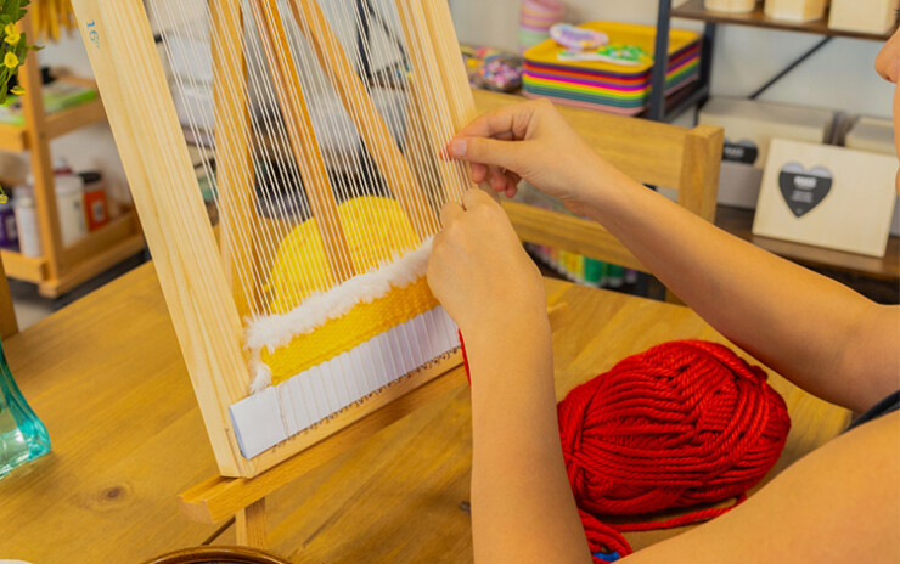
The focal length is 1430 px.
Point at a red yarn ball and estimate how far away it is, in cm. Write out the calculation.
Location: (669, 438)
Endpoints: (569, 481), (774, 392)
Size in the image = √((774 - 569)² + (481 - 392)²) = 223 px
Physical size ≈ 16.6 cm
Distance from the camera = focal length × physical size / size in the image = 1430 × 16.6 / 223 = 106.4 cm
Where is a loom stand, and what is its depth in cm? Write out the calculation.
Location: (321, 452)
Endpoints: (201, 522), (566, 310)
Size in the image = √((566 - 201)² + (522 - 310)²) = 422 px
Physical size ≈ 30.5 cm
Distance from the camera = focal length × physical size / size in the image = 1430 × 30.5 / 422 = 103.4 cm
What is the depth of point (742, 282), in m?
1.080
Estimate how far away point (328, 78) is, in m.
1.065
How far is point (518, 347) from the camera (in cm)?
98.7
